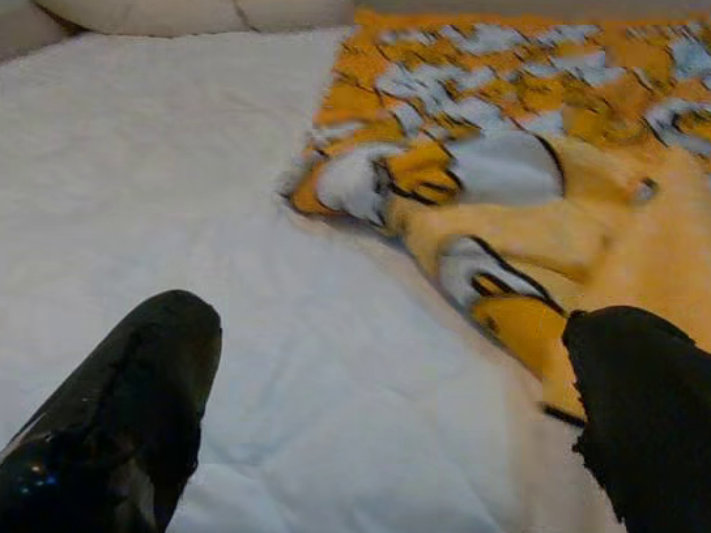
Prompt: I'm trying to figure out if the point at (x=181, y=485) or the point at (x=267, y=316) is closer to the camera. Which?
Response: point at (x=181, y=485)

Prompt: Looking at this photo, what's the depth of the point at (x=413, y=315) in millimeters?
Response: 387

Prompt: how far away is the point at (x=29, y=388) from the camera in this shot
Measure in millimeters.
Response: 361

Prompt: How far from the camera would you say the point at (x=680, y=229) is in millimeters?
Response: 344

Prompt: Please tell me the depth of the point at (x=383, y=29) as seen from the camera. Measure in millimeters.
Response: 1126

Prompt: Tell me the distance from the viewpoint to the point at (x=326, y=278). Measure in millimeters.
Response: 429

